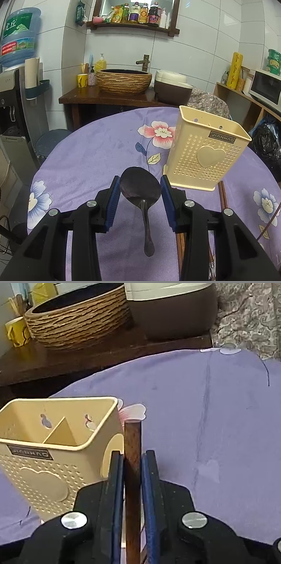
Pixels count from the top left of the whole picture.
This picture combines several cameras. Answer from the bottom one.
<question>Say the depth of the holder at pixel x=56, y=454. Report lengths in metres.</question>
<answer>~0.251 m</answer>
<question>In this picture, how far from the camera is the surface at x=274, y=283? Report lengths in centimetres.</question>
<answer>~66.8 cm</answer>
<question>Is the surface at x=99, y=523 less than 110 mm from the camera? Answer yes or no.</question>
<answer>yes</answer>
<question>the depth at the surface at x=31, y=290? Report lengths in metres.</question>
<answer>~1.136 m</answer>
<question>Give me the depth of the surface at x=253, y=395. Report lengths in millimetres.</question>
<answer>~479 mm</answer>
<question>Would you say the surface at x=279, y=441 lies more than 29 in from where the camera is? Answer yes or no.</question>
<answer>no</answer>
